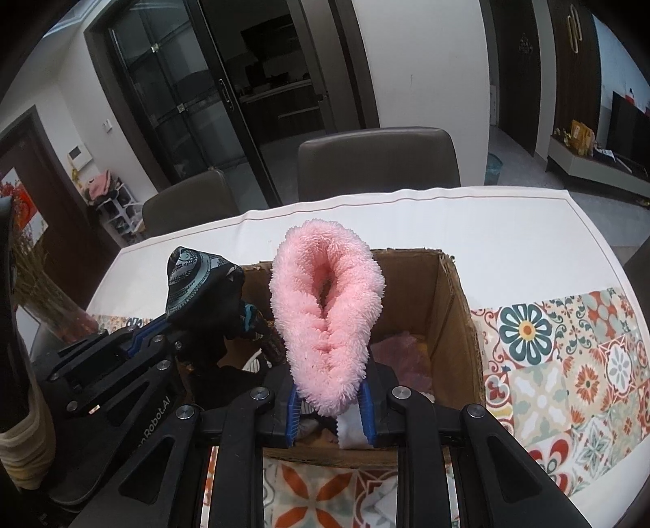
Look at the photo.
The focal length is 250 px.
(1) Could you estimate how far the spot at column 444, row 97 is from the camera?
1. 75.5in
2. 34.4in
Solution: 2.
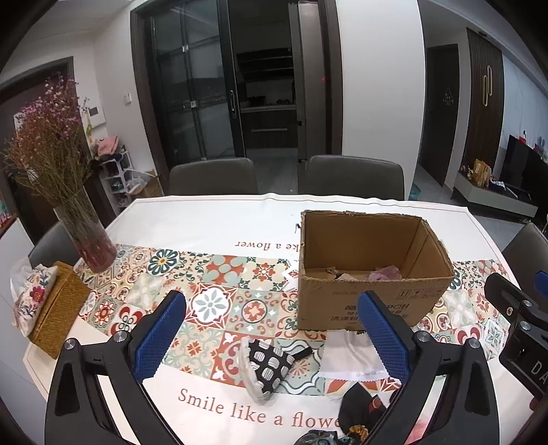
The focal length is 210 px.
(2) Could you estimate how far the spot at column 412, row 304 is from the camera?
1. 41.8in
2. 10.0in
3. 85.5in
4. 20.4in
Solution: 2.
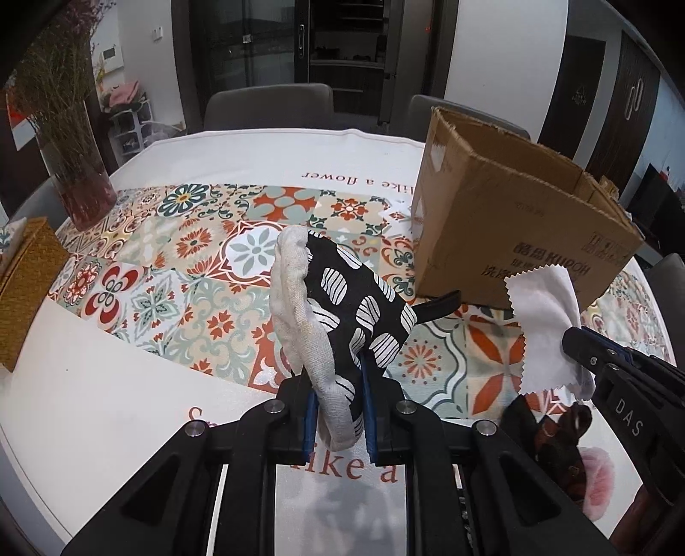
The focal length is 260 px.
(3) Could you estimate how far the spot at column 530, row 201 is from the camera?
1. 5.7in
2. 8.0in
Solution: 1.
